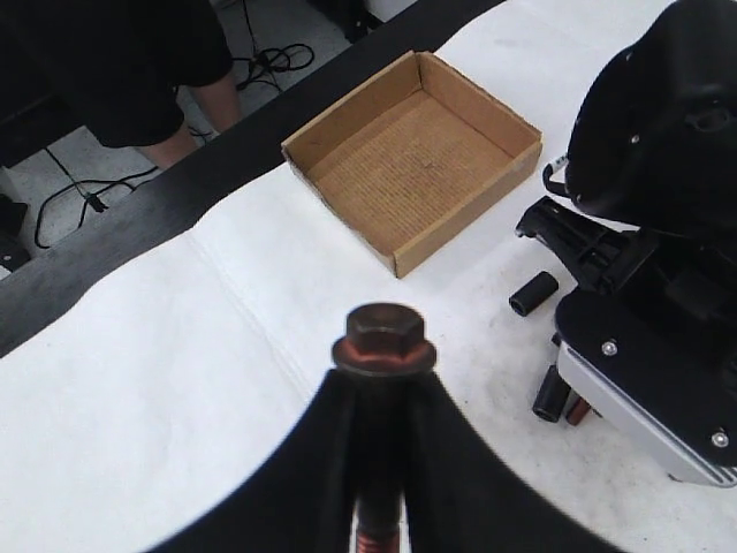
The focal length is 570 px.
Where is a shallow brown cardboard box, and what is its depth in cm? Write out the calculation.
Location: (415, 163)
Edges: (336, 215), (488, 93)
Size in the image = sqrt((488 - 336)^2 + (215 - 93)^2) = 195 px
Actual size: about 16.3 cm
Distance = focal length * actual size / size in the image = 570 * 16.3 / 195 = 47.6 cm
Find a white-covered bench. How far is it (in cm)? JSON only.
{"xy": [232, 346], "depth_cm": 44.0}
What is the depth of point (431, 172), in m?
0.492
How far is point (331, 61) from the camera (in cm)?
58.4
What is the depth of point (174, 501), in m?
0.390
